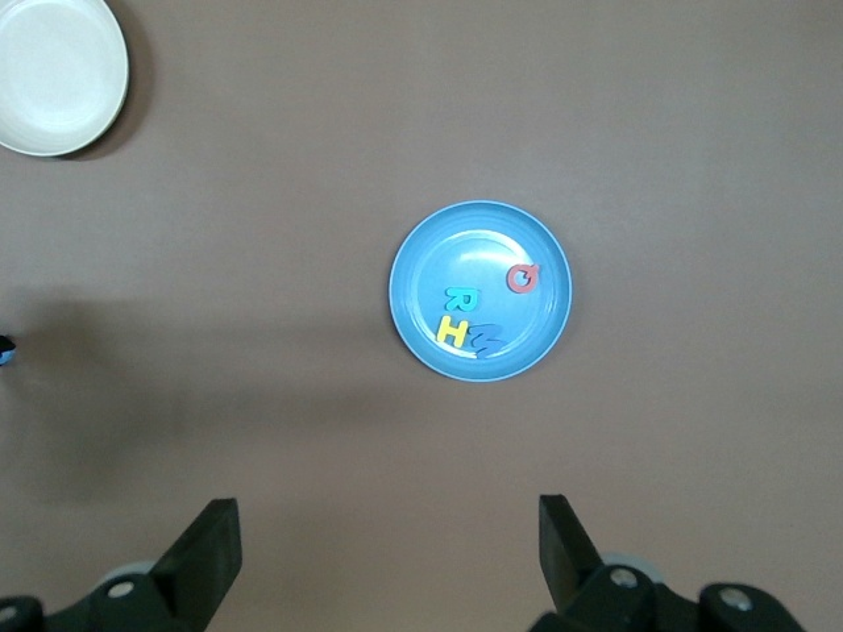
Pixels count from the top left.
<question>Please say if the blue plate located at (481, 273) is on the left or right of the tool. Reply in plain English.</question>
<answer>With the gripper as reference, the blue plate located at (481, 273) sits to the right.</answer>
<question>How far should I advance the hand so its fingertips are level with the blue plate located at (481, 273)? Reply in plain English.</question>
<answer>The remaining forward travel before the fingers are even with the blue plate located at (481, 273) is 41.4 cm.</answer>
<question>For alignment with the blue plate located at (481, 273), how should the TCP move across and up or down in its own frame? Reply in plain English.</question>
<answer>Aligning the claw with the blue plate located at (481, 273) in the end effector's frame takes 7.8 cm to the right and 6.2 cm up.</answer>
